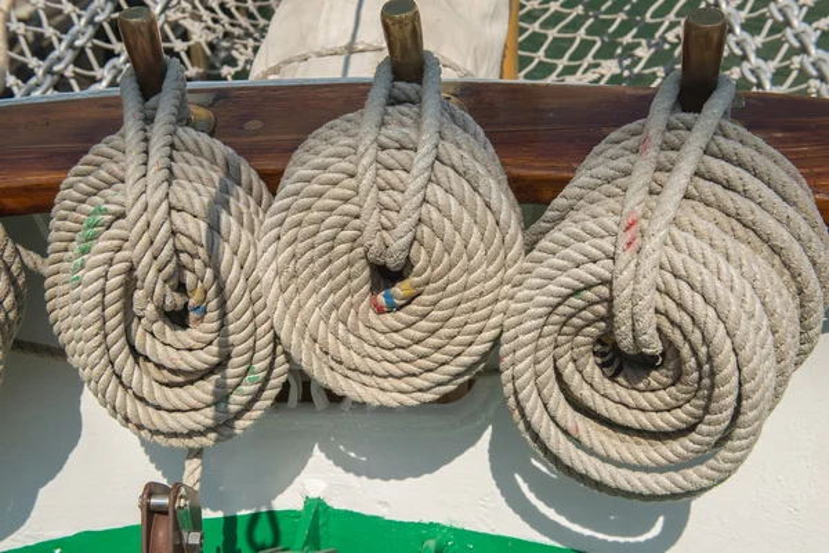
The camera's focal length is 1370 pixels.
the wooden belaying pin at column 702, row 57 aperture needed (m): 0.04
